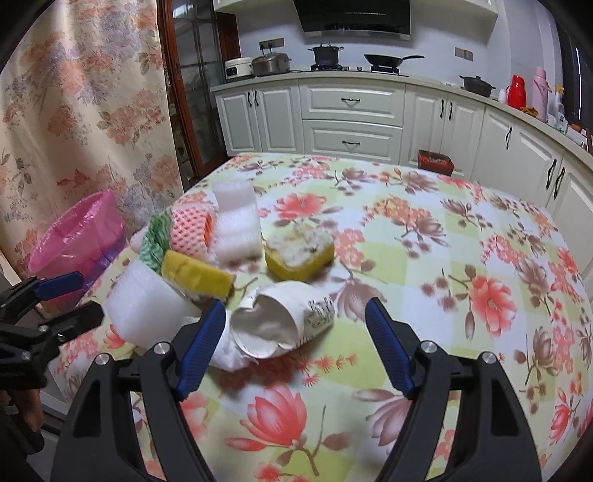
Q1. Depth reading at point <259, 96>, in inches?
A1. Approximately 57.8 inches

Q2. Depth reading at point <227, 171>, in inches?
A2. Approximately 18.2 inches

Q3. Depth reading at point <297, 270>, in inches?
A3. Approximately 8.3 inches

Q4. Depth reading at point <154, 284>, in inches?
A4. Approximately 5.9 inches

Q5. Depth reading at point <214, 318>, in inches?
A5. Approximately 3.9 inches

